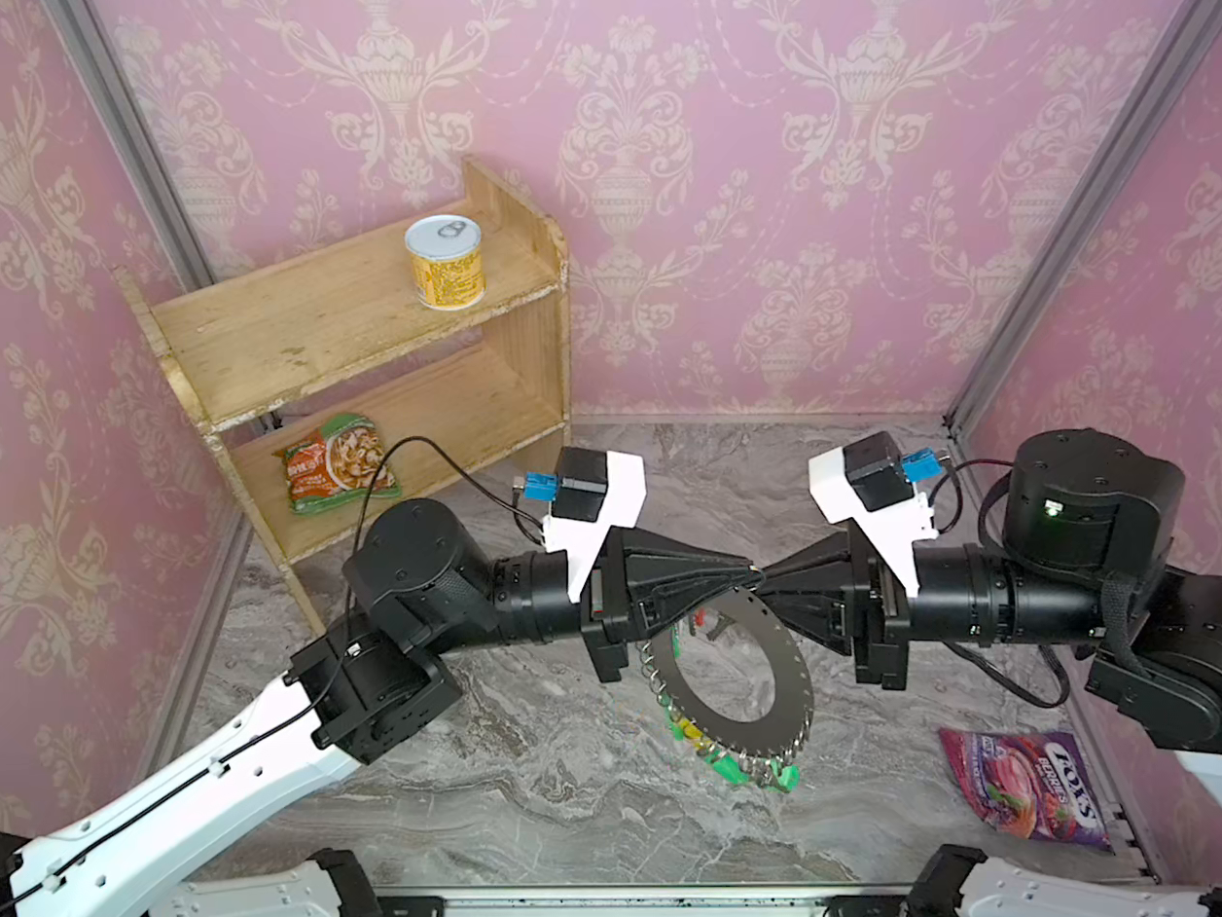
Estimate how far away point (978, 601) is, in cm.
40.7
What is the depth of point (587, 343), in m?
1.152
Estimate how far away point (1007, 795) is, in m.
0.795
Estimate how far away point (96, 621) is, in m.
0.840
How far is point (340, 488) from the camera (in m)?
0.858
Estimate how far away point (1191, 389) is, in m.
0.813
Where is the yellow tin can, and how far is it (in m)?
(447, 254), 0.704 m
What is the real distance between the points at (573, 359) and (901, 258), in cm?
50.3
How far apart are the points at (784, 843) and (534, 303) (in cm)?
65.5
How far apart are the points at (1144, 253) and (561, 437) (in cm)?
75.3
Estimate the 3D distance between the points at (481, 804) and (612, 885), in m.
0.171
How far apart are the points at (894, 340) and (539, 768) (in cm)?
84.1
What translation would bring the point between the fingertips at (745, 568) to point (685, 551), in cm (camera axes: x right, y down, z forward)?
-3.8, -1.1, -0.6
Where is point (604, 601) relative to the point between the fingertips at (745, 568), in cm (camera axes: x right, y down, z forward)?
-8.9, 1.5, -3.4
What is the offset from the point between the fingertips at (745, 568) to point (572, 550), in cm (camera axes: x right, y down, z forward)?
-10.7, -1.1, 0.2
